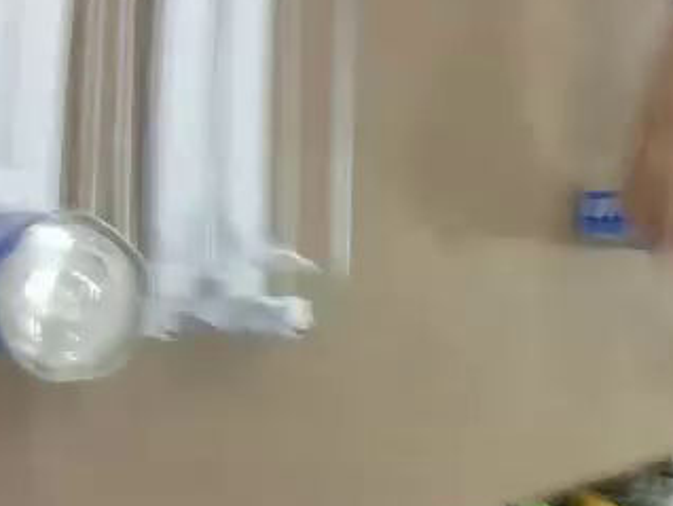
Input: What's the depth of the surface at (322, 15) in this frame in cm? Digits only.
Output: 45.5
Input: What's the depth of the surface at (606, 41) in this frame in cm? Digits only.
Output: 63.8
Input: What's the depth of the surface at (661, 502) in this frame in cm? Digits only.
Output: 91.4
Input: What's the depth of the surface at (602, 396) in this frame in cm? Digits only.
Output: 62.8
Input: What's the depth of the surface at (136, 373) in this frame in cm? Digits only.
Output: 38.4
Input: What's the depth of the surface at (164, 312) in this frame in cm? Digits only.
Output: 38.0
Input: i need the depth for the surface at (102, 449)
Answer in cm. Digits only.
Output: 37.2
